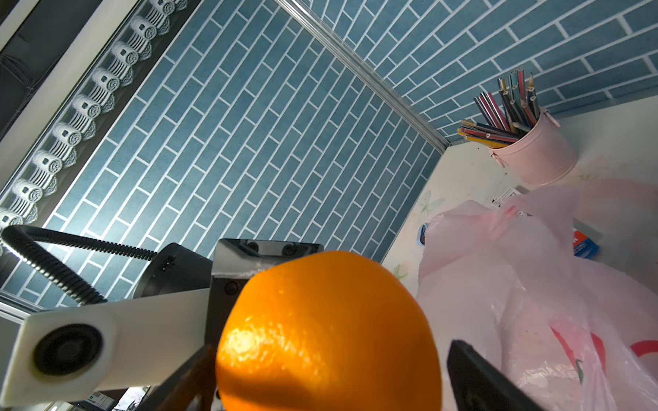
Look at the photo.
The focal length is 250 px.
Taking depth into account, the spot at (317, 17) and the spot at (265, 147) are 38.8cm apart.
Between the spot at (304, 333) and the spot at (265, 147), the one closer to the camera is the spot at (304, 333).
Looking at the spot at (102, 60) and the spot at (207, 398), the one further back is the spot at (102, 60).
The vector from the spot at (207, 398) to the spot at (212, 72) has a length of 78.7cm.
